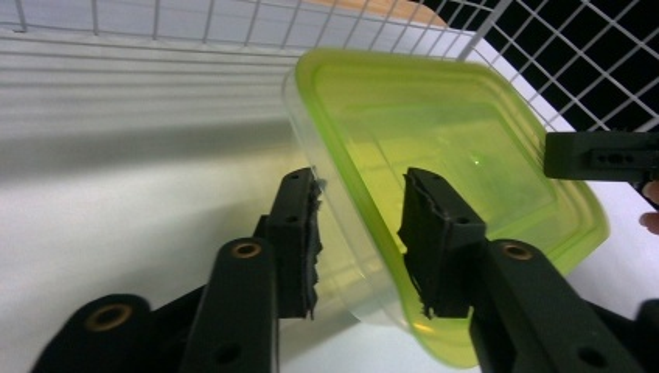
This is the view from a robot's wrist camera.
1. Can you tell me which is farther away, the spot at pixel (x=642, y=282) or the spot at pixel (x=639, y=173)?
The spot at pixel (x=642, y=282).
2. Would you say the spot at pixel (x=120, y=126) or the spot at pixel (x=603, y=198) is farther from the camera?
The spot at pixel (x=603, y=198).
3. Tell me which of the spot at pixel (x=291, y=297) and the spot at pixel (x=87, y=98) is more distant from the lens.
The spot at pixel (x=87, y=98).
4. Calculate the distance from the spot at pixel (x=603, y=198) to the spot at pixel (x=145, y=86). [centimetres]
40.8 cm.
